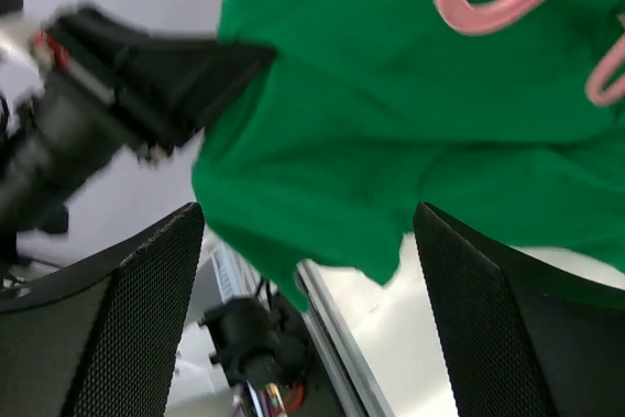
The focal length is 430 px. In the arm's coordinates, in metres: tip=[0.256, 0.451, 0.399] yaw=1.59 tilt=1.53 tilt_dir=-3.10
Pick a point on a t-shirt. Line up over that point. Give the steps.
T-shirt: pixel (417, 109)
Spot straight below the gripper: (551, 381)
Gap right in the picture ~ 0.011 m (measured in the arm's xy plane; from this camera angle, the point appears left of the landing spot)
Gap up in the picture ~ 0.136 m
Picture right, in the arm's axes = (cos(yaw), sin(yaw)) = (cos(1.59), sin(1.59)) = (-0.019, 1.000)
Picture up, in the arm's axes = (-sin(yaw), cos(yaw)) = (-1.000, -0.019)
Move = gap right * picture right + gap up * picture up = 0.011 * (-0.019, 1.000) + 0.136 * (-1.000, -0.019) = (-0.136, 0.008) m
Goal = tip + move = (0.256, 0.451) + (-0.136, 0.008) = (0.120, 0.459) m
Distance to move = sqrt((-0.136)**2 + 0.008**2) = 0.136 m
Lined up to begin with (within 0.02 m)? 0.136 >= 0.02, so no
